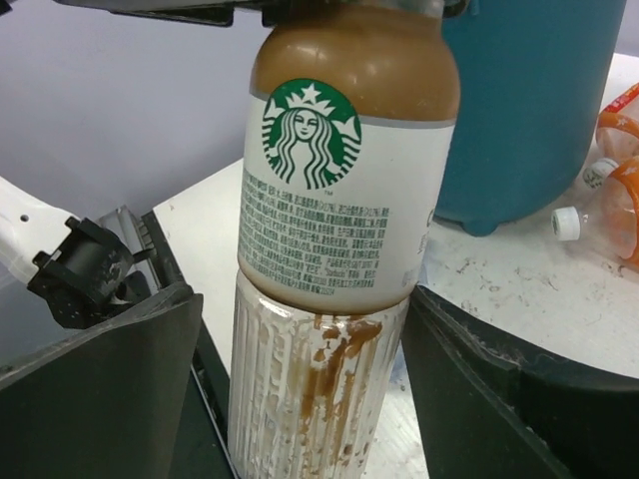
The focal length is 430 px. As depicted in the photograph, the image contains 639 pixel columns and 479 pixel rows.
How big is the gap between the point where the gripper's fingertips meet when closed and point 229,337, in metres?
0.338

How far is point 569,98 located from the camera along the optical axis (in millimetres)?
351

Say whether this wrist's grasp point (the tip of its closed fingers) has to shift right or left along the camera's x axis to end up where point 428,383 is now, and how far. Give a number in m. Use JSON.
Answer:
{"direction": "right", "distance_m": 0.037}

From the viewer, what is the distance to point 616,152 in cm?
44.0

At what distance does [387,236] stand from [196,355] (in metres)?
0.408

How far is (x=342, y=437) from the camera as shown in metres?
0.124

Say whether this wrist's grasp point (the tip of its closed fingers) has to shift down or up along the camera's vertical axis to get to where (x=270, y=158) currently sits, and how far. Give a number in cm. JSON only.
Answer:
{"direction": "up", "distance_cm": 3.6}

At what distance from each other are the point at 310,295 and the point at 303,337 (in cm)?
1.2

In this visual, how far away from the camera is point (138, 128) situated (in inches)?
26.10

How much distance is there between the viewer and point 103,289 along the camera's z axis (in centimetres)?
40.8

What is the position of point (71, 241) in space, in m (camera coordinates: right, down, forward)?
(-0.234, 0.002, 0.399)

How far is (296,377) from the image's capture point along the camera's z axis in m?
0.114

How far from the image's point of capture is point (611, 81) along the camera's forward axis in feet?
1.948

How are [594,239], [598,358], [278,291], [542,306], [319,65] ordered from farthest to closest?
[594,239]
[542,306]
[598,358]
[278,291]
[319,65]

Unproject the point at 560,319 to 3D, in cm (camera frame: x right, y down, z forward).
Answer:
(20.8, 6.9, 37.8)

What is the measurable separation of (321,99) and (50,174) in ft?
2.238

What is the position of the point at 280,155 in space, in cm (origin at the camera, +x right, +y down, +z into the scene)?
(-0.9, -1.9, 9.6)

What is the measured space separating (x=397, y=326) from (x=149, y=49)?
638 mm

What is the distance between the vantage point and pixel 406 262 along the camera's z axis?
0.109 metres

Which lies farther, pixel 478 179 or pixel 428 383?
pixel 478 179

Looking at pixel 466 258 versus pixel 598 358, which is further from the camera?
pixel 466 258

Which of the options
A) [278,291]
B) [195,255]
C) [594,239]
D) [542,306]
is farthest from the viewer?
[195,255]

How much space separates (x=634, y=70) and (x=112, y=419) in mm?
746

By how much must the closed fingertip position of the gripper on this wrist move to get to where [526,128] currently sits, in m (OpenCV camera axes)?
(0.179, -0.110, 0.214)

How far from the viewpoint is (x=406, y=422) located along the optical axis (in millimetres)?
351

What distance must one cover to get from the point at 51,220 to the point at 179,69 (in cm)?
35.3

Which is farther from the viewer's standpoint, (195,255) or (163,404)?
(195,255)
